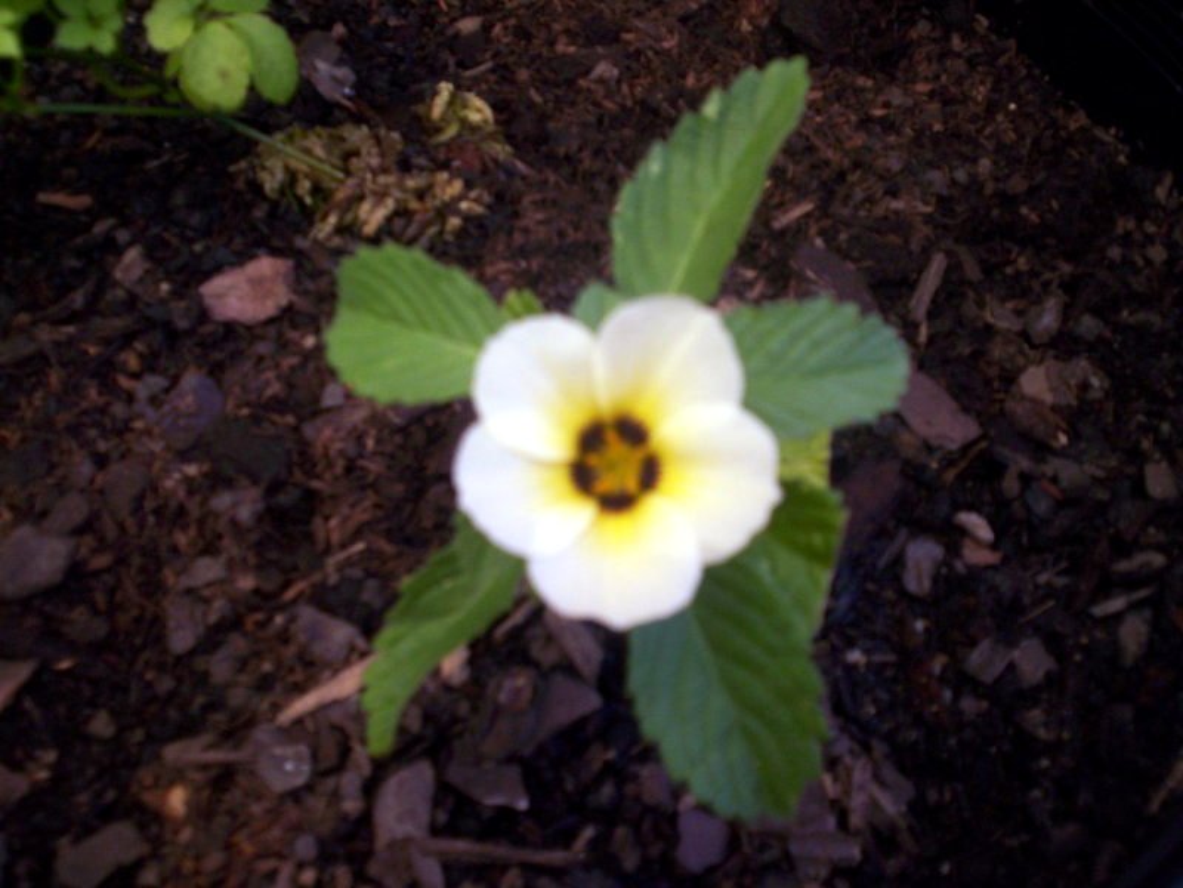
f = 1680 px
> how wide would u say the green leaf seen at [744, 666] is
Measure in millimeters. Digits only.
30
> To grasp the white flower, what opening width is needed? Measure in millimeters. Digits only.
46
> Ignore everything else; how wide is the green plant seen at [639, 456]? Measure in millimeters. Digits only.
93
